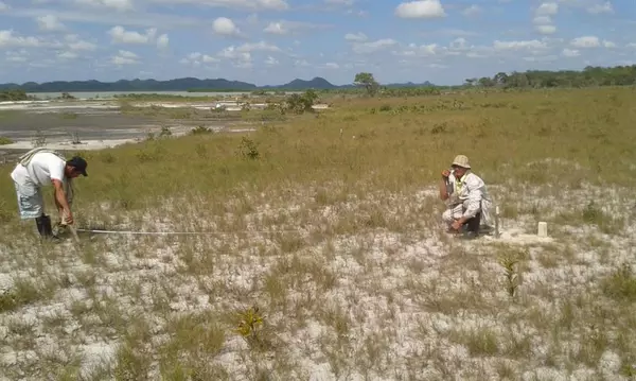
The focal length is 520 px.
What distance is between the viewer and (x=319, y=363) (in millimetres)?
4016

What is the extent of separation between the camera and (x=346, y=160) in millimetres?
13148

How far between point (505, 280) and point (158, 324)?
3.49 meters

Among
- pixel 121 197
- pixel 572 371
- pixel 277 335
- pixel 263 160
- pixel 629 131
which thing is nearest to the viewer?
pixel 572 371

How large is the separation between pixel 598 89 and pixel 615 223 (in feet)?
166

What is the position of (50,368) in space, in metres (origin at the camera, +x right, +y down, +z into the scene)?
(-2.07, 1.38, 4.01)

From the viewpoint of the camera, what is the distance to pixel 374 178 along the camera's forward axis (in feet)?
35.2

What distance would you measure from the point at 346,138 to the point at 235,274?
12.8m

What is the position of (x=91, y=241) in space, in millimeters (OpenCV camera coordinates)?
(-3138, 706, 7180)

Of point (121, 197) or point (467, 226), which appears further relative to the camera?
point (121, 197)

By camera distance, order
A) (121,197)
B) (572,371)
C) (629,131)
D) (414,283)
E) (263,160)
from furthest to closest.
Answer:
(629,131) → (263,160) → (121,197) → (414,283) → (572,371)

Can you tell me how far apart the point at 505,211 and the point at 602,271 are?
2.52m

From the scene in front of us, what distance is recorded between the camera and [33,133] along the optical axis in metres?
29.6

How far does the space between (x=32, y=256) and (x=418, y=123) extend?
1776cm

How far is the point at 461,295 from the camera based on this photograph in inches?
197

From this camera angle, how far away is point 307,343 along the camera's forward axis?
4.32 m

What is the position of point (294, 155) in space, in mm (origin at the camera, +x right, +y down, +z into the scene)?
(-656, -962, 14242)

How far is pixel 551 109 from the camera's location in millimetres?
25328

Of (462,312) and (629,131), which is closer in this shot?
(462,312)

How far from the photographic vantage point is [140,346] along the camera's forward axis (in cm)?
428

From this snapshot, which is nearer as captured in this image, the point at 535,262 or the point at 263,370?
the point at 263,370

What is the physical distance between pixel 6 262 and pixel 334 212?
4.65 m

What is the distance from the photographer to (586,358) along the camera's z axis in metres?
3.85
